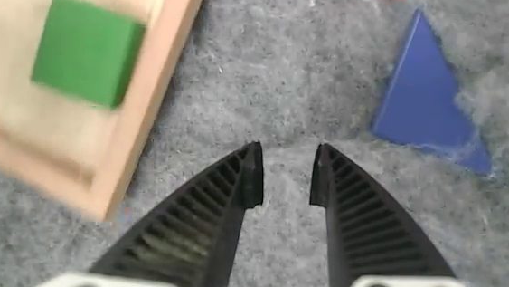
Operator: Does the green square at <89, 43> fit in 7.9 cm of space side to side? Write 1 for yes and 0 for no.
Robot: 1
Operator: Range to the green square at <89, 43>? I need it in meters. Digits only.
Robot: 0.162
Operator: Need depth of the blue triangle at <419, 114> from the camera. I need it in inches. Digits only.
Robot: 5.8
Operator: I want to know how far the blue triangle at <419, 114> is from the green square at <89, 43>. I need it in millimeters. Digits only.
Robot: 129
